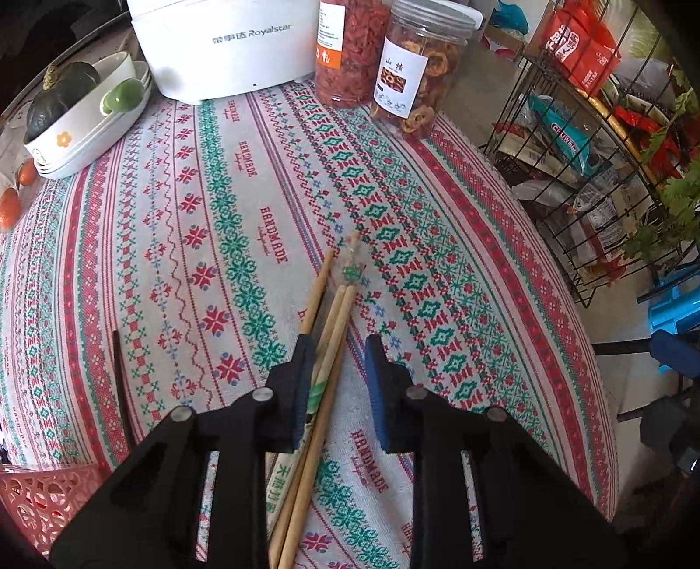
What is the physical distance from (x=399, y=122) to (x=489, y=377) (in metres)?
0.20

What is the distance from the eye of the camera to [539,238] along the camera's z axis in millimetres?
175

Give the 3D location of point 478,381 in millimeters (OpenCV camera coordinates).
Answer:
(81, 61, 132)

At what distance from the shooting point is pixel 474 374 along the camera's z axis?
133 millimetres

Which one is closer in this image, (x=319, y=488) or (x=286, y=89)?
(x=319, y=488)

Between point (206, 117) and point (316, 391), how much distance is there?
24.0 cm

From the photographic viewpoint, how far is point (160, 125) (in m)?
0.19

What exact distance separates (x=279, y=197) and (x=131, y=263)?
0.368 feet

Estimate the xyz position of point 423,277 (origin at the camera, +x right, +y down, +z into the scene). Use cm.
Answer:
(5.0, 0.1, 15.3)

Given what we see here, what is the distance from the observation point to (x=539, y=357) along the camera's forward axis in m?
0.14

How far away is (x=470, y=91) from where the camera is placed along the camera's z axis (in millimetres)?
773

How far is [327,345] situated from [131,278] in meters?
0.13

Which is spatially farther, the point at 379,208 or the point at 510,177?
the point at 510,177

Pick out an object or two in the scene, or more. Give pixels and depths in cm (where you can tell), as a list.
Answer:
- white pot (219, 44)
- patterned tablecloth (197, 228): 15.5 cm
- squash (52, 107)
- single dark chopstick (123, 385): 11.3 cm
- pink utensil basket (40, 504)

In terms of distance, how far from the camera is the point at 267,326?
138 mm

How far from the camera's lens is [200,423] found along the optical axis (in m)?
0.06

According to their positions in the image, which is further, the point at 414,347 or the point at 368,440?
the point at 414,347

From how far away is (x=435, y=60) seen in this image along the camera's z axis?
12.7 cm
